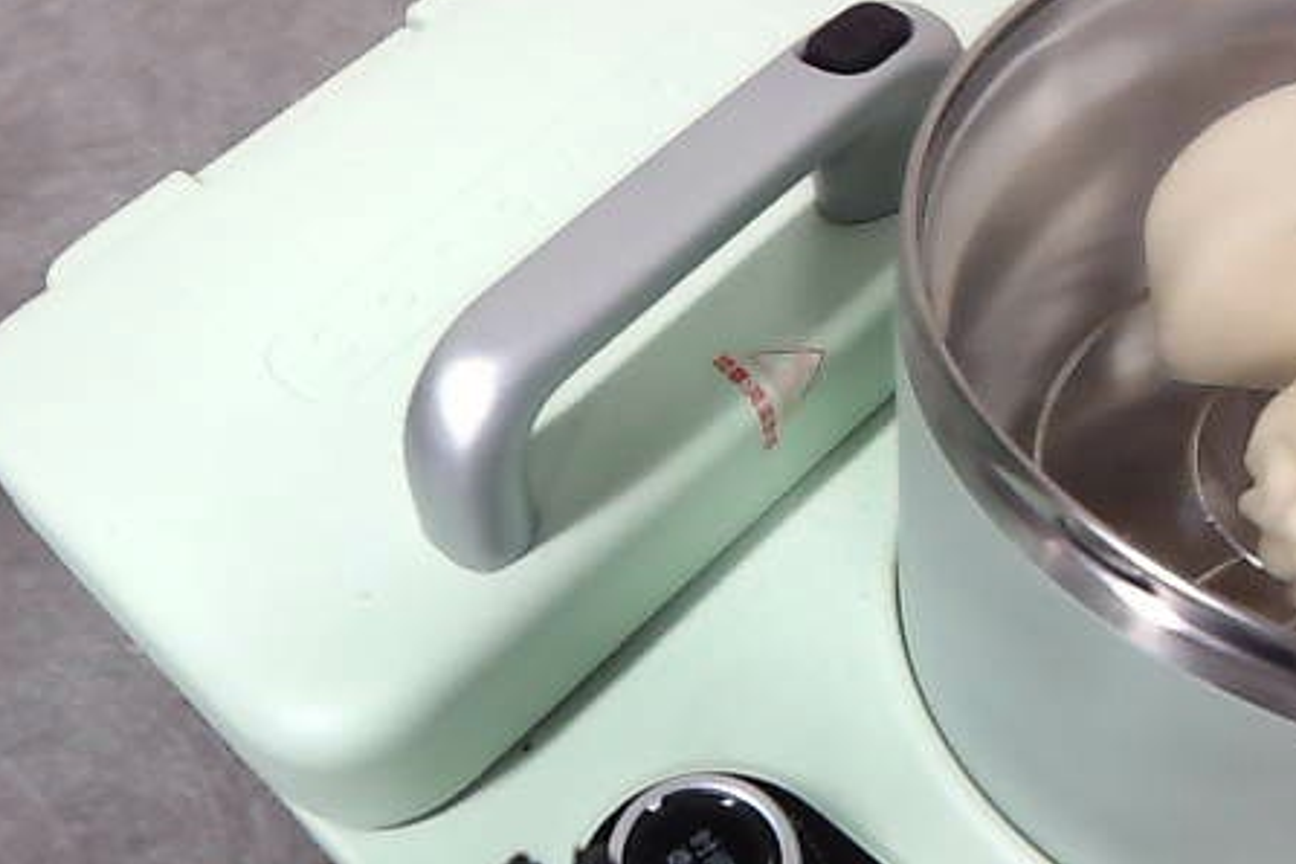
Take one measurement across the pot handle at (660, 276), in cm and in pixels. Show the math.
Real span ≈ 13.4 cm
Edges: (415, 504), (937, 19)
Apparent span = √((937 - 415)² + (504 - 19)²) = 713 px
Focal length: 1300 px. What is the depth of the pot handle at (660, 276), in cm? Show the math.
Depth = focal length · real span / apparent span = 1300 · 13.4 / 713 = 24.4 cm
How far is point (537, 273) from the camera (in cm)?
22.8
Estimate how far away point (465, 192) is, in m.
0.30
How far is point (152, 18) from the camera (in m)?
0.55
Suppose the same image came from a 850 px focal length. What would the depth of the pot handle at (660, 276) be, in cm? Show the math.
Depth = focal length · real span / apparent span = 850 · 13.4 / 713 = 16.0 cm
